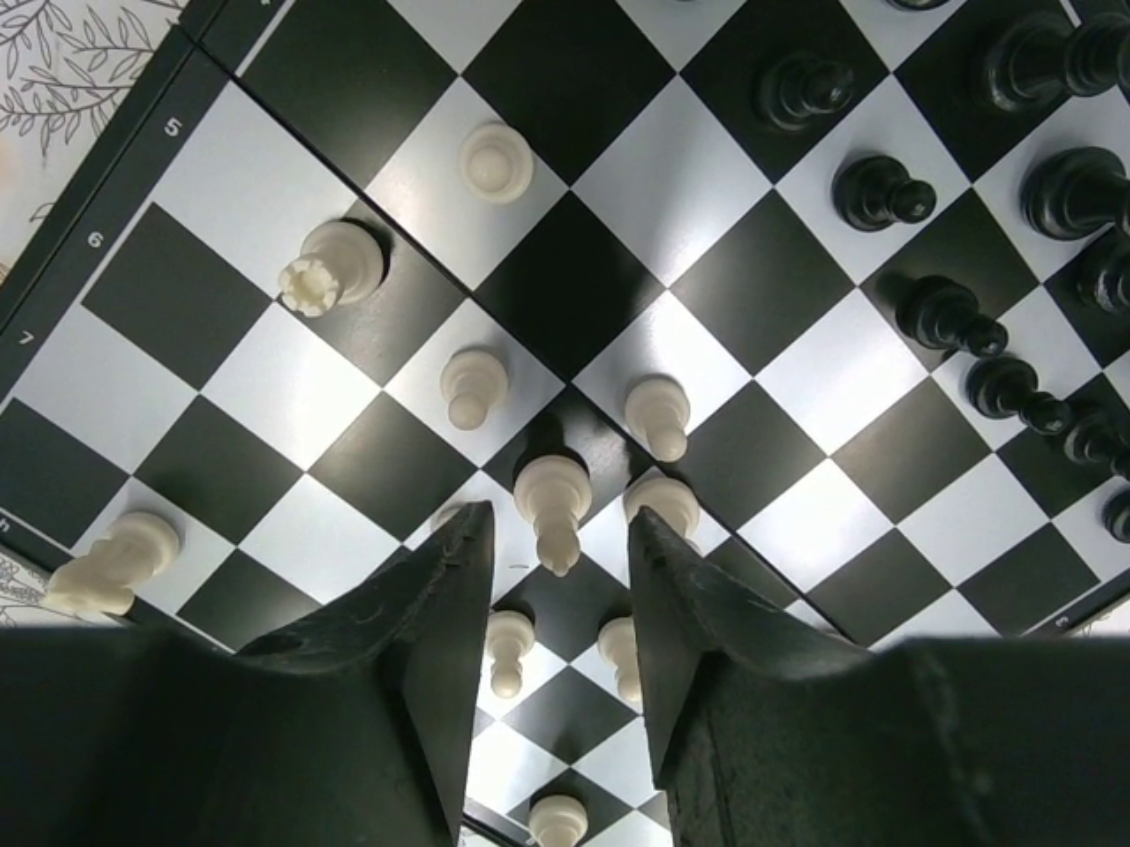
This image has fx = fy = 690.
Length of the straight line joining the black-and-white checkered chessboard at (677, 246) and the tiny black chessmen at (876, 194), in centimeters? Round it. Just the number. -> 4
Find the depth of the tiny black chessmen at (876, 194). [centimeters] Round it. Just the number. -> 14
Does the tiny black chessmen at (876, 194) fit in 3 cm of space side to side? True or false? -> true
